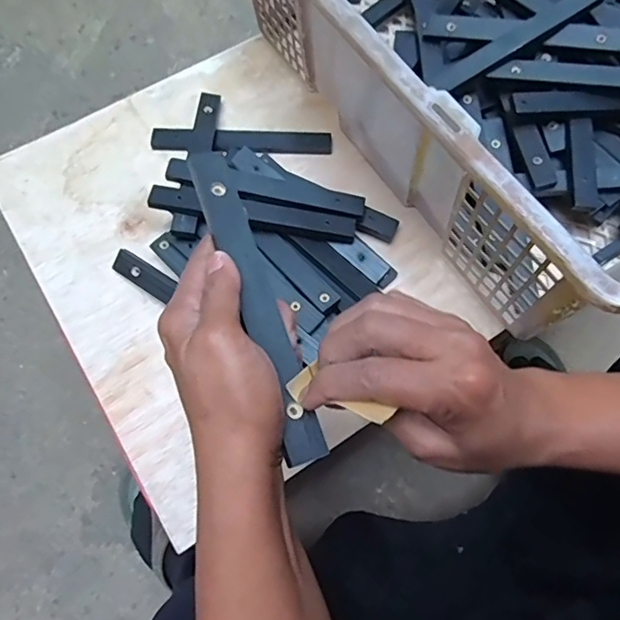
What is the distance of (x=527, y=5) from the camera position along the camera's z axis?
1.479ft

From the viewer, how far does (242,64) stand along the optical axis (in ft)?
1.751

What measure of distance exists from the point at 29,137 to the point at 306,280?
74.4 centimetres

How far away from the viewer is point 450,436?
0.237m

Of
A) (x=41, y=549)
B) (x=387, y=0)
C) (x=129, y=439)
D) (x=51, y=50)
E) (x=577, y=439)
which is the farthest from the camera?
(x=51, y=50)

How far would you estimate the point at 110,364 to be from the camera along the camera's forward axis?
17.04 inches

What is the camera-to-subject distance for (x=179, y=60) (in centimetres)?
95.4

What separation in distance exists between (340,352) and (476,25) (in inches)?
14.86

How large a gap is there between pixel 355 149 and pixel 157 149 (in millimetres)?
193

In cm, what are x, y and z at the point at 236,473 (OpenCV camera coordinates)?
(-3.1, 7.0, 22.2)

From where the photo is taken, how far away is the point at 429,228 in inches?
18.47

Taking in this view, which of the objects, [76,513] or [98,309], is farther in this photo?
[76,513]

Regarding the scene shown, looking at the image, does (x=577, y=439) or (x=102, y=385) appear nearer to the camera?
(x=577, y=439)

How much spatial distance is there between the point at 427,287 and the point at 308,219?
121 mm

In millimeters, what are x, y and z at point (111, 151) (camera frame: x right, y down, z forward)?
(-193, -154, 501)

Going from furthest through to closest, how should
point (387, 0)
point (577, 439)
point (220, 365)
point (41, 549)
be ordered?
point (41, 549)
point (387, 0)
point (577, 439)
point (220, 365)

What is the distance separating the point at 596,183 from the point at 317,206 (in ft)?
0.772

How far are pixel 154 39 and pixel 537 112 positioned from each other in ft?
2.629

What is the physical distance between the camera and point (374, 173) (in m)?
0.491

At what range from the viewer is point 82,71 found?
946 millimetres

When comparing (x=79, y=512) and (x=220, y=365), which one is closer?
(x=220, y=365)

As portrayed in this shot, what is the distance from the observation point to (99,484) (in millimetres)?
721

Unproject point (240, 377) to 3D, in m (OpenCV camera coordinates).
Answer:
(-0.030, 0.029, 0.223)
